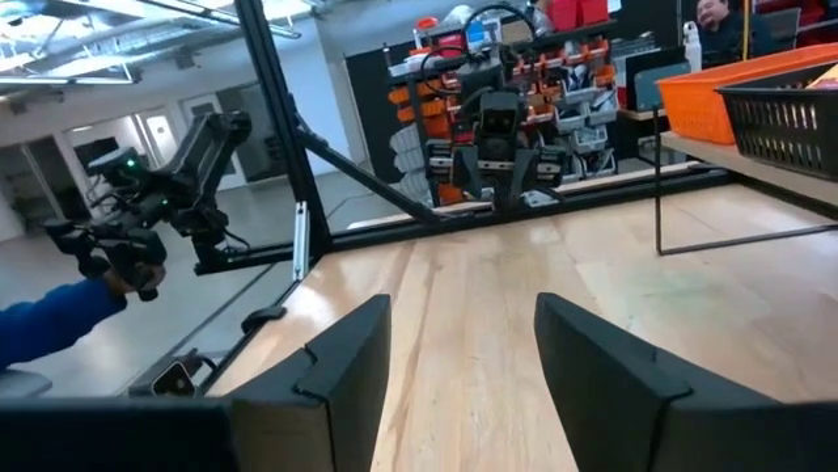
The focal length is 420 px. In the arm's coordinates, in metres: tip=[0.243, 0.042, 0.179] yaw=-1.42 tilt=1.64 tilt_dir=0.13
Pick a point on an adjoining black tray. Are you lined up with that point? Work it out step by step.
Adjoining black tray: at (783, 116)
Where the gripper would land if lowered vertically: below the picture
Gap right in the picture: about 0.214 m
Gap up in the picture: about 0.164 m
Picture right, in the arm's axes = (cos(yaw), sin(yaw)) = (cos(-1.42), sin(-1.42)) = (0.150, -0.989)
Picture up, in the arm's axes = (-sin(yaw), cos(yaw)) = (0.989, 0.150)
Move = gap right * picture right + gap up * picture up = 0.214 * (0.150, -0.989) + 0.164 * (0.989, 0.150) = (0.194, -0.187) m
Target = tip + move = (0.243, 0.042) + (0.194, -0.187) = (0.437, -0.145) m
Distance to move = sqrt(0.194^2 + (-0.187)^2) = 0.269 m
Lined up (within 0.02 m)? 0.269 >= 0.02, so no
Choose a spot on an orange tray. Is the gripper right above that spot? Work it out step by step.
Orange tray: at (697, 112)
Where the gripper would land if lowered vertically: below the picture
Gap right in the picture: about 0.244 m
Gap up in the picture: about 0.297 m
Picture right, in the arm's axes = (cos(yaw), sin(yaw)) = (cos(-1.42), sin(-1.42)) = (0.150, -0.989)
Picture up, in the arm's axes = (-sin(yaw), cos(yaw)) = (0.989, 0.150)
Move = gap right * picture right + gap up * picture up = 0.244 * (0.150, -0.989) + 0.297 * (0.989, 0.150) = (0.330, -0.197) m
Target = tip + move = (0.243, 0.042) + (0.330, -0.197) = (0.573, -0.155) m
Distance to move = sqrt(0.330^2 + (-0.197)^2) = 0.384 m
Lined up (within 0.02 m)? 0.384 >= 0.02, so no
